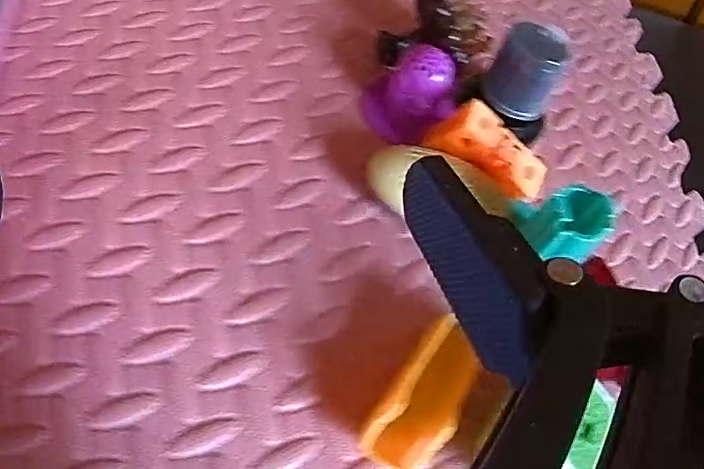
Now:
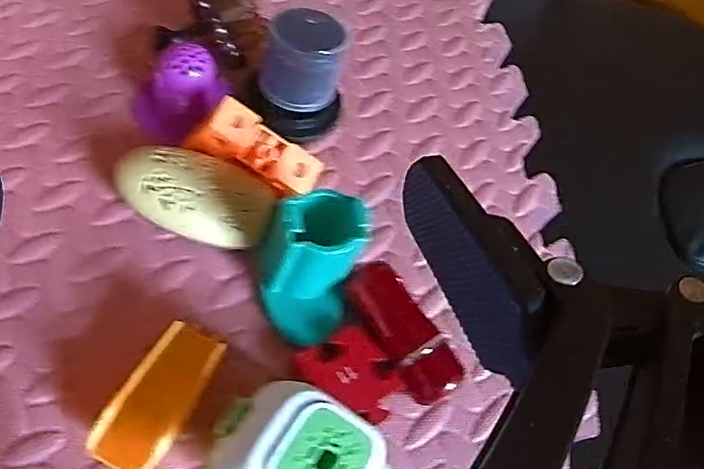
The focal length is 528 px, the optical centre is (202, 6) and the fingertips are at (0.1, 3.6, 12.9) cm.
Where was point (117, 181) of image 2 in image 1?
[370, 179]
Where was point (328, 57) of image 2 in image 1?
[555, 68]
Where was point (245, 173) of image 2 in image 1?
[483, 173]
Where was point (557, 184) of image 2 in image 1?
out of view
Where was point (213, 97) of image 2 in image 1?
[453, 101]
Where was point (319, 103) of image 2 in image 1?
[536, 113]
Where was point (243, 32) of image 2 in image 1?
[467, 41]
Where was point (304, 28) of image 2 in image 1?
[537, 39]
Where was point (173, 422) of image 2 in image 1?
[449, 416]
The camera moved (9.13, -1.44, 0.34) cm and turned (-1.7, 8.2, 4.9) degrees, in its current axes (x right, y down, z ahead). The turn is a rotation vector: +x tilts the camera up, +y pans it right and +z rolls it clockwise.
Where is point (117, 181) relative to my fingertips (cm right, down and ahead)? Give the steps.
In image 1: (370, 179)
Lens distortion: too large to triangulate
Estimated depth ≈ 23.4 cm
Right of the camera ≈ -3.9 cm
Down from the camera ≈ 8.2 cm
From the fingertips = (right, down, depth) − fingertips = (-3.9, 8.2, 23.4) − (0.1, 3.6, 12.9) = (-4.0, 4.6, 10.5) cm
Between the fingers? no
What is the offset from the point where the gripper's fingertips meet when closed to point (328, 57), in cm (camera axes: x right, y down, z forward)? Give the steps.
In image 1: (555, 68)
Lens distortion: too large to triangulate
Estimated depth ≈ 25.0 cm
Right of the camera ≈ 6.1 cm
Down from the camera ≈ 2.5 cm
From the fingertips = (right, down, depth) − fingertips = (6.1, 2.5, 25.0) − (0.1, 3.6, 12.9) = (6.0, -1.1, 12.1) cm
Between the fingers? no
